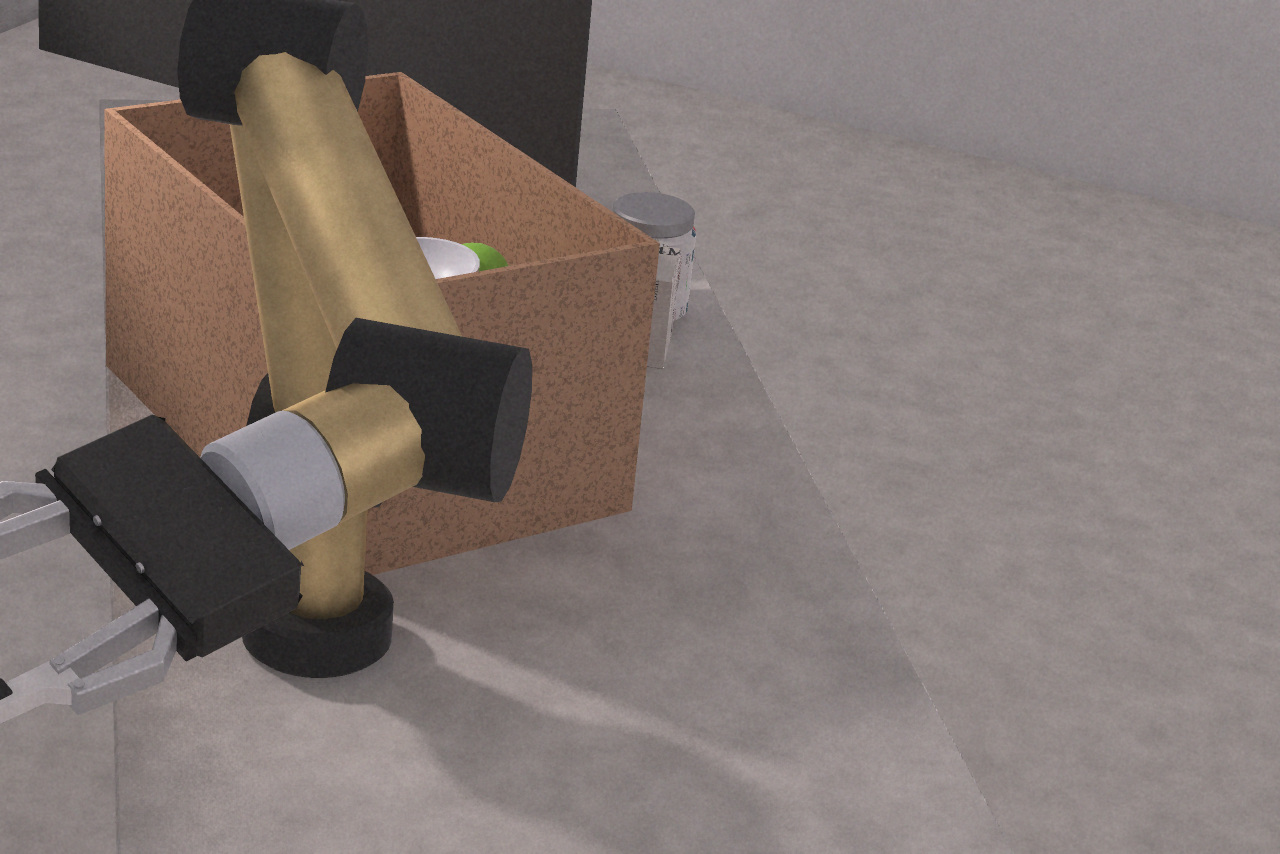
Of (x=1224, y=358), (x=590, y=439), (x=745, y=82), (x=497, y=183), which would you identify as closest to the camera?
(x=590, y=439)

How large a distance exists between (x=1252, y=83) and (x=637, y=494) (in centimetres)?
330.8

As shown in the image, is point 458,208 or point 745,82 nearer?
point 458,208

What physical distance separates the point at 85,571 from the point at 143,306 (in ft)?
5.091

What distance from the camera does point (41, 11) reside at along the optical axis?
2364 millimetres

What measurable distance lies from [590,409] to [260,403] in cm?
30.8

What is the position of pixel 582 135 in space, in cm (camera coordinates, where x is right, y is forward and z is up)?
(-6.0, 256.4, 30.3)

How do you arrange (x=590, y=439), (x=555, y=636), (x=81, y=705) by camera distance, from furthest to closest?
(x=590, y=439), (x=555, y=636), (x=81, y=705)

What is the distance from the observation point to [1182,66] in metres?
4.920

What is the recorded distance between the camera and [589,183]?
2446 mm

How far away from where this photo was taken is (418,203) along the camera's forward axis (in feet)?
6.685

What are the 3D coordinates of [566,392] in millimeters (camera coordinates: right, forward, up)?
(-53, 1773, 25)

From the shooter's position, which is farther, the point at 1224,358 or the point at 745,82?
the point at 745,82

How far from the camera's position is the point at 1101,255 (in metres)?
4.747

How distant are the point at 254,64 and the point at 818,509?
71.6 cm

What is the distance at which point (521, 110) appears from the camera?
216.4cm

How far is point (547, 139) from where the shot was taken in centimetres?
216.4

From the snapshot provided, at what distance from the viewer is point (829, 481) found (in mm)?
3818

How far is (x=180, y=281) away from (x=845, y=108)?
3.556 metres

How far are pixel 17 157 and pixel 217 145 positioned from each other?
2.859m

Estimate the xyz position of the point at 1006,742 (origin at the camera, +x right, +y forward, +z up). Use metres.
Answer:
(0.479, 3.219, -0.412)

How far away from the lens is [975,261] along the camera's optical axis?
183.50 inches

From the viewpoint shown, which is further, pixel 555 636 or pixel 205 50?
pixel 555 636
